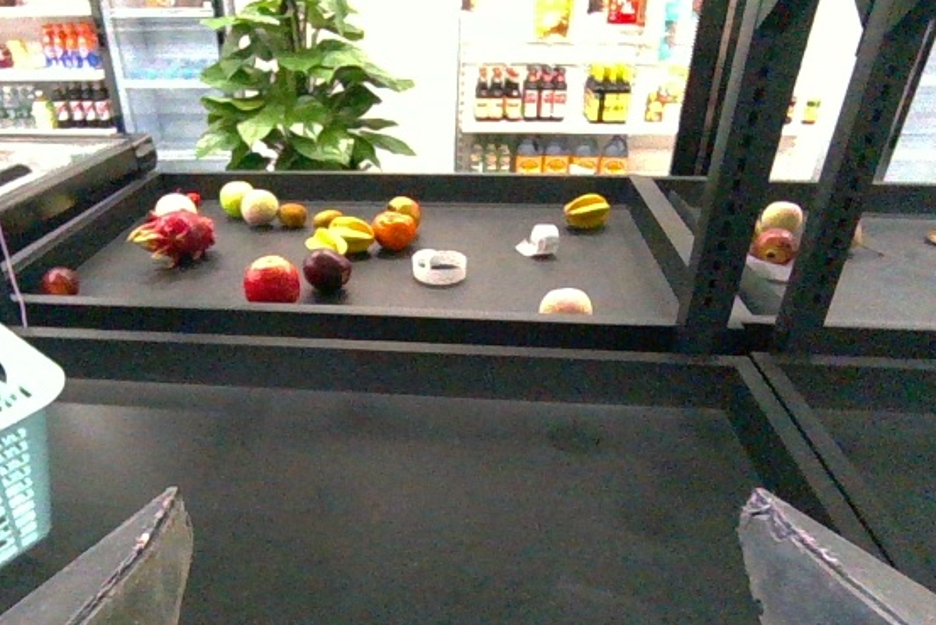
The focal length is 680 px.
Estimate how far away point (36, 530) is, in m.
0.615
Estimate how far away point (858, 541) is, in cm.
60.4
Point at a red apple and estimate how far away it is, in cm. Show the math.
Pixel: (271, 278)
Opposite edges: (244, 279), (298, 279)
Span in the image = 298 - 244 = 54 px
Real span ~ 8.6 cm
Depth = focal length * real span / span in the image = 680 * 8.6 / 54 = 108.3 cm
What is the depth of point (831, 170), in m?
0.779
